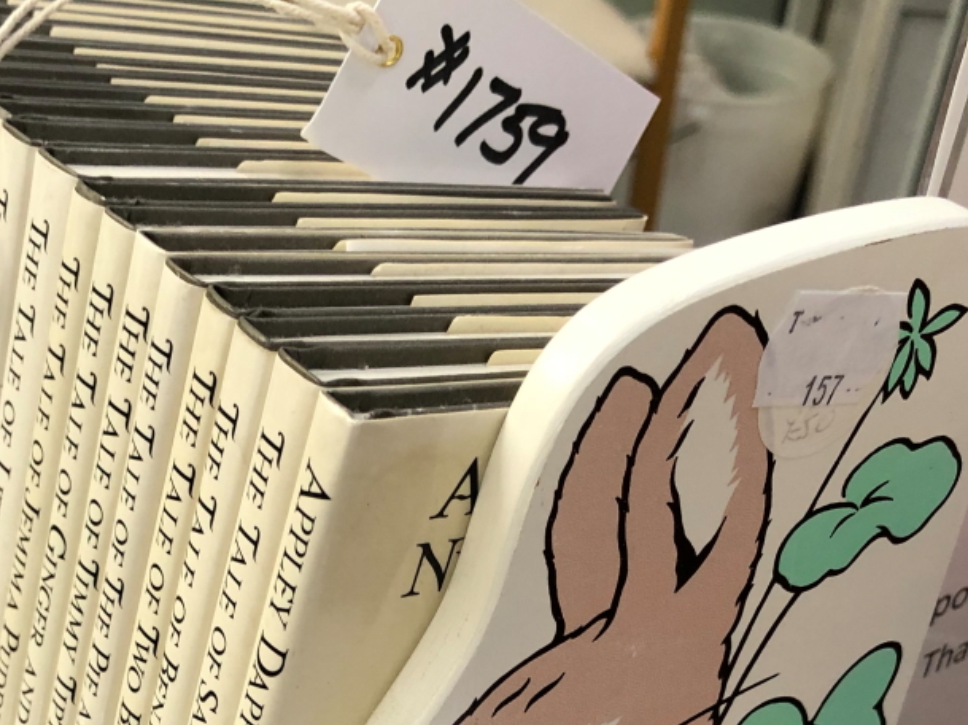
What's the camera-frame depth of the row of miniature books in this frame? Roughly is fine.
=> 17 inches
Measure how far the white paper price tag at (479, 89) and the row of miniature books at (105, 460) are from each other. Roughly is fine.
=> 4 inches
